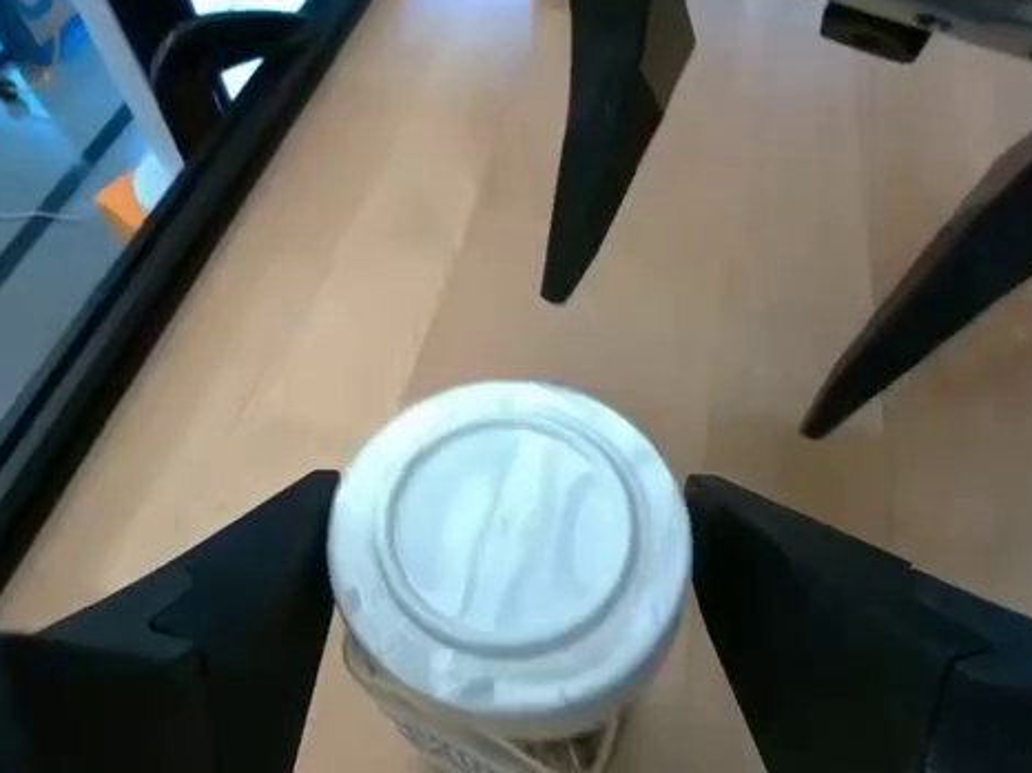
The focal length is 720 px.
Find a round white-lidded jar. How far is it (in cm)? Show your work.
Pixel: (508, 519)
Endpoints: (333, 578), (687, 578)
Span in the image = 687 - 333 = 354 px
Physical span ~ 4.2 cm
Distance from the camera = focal length * physical span / span in the image = 720 * 4.2 / 354 = 8.5 cm
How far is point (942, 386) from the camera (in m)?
0.21
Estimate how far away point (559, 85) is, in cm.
32.4
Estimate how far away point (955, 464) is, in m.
0.19
